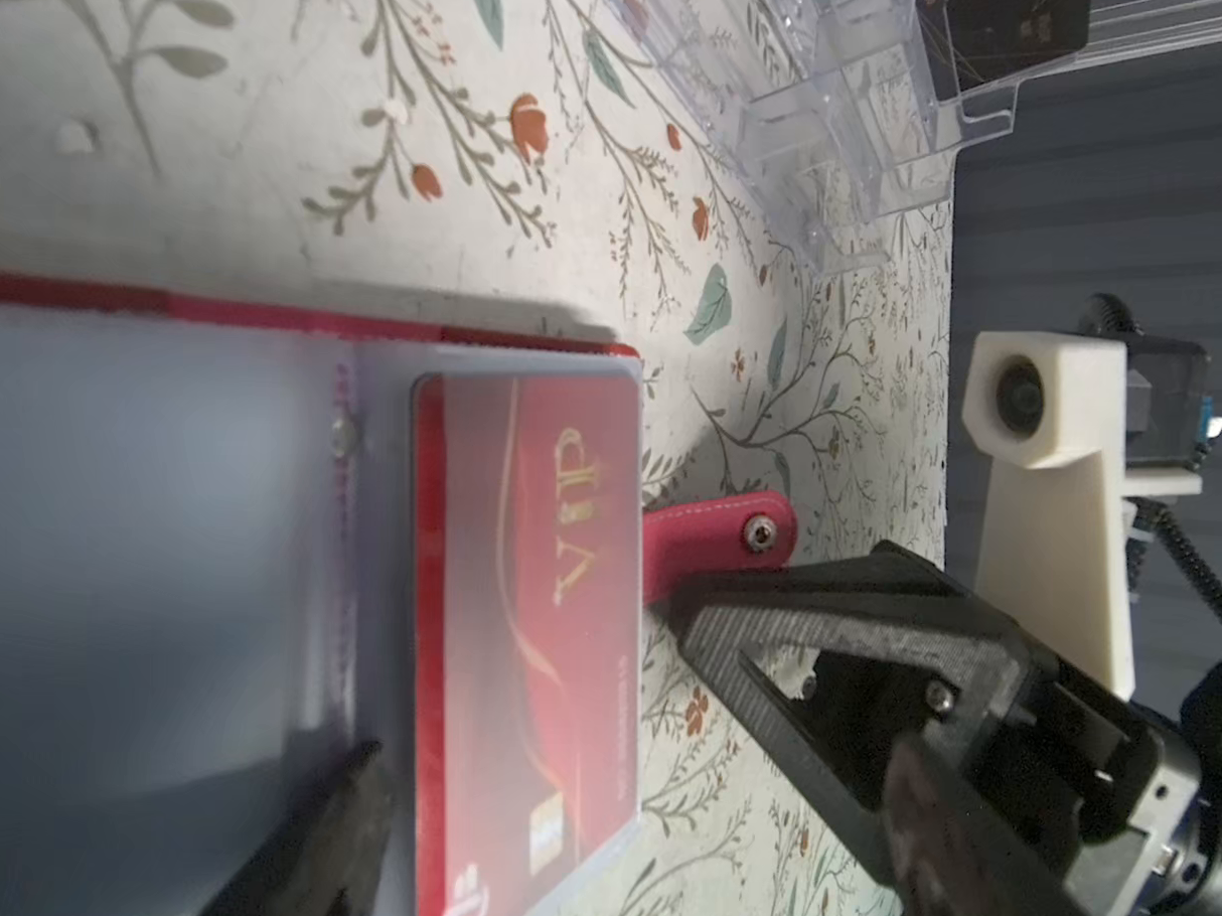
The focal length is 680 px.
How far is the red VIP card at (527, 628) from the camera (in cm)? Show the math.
True size ≈ 8.4 cm
Edges: (526, 376), (529, 912)
Apparent size = sqrt((529 - 526)^2 + (912 - 376)^2) = 536 px
Distance from the camera = focal length * true size / apparent size = 680 * 8.4 / 536 = 10.7 cm
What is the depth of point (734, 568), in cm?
19.4
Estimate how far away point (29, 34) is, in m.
0.069
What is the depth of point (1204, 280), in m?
0.633
